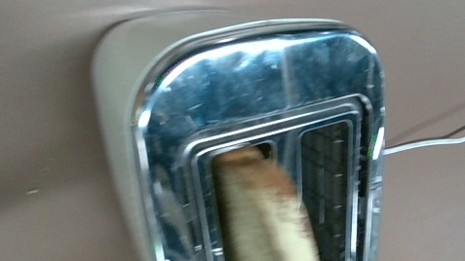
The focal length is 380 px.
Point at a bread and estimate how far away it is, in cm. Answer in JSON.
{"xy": [264, 220], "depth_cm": 18.3}
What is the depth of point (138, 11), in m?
0.301
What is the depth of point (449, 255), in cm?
72.2
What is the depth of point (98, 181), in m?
0.330
